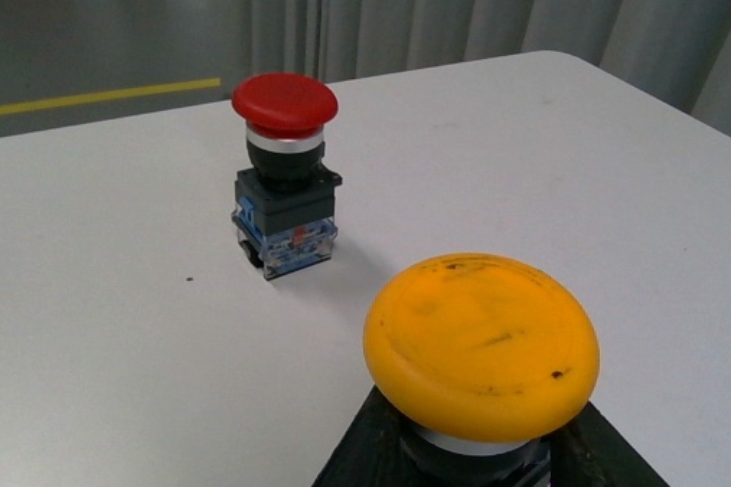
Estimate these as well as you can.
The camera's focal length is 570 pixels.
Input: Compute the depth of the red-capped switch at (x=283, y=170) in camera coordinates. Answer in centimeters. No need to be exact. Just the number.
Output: 22
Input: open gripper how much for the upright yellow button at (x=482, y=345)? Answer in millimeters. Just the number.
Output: 36
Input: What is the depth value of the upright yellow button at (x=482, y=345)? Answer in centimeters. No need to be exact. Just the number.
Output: 8
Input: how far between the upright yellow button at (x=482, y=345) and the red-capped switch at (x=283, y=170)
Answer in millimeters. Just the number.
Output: 160
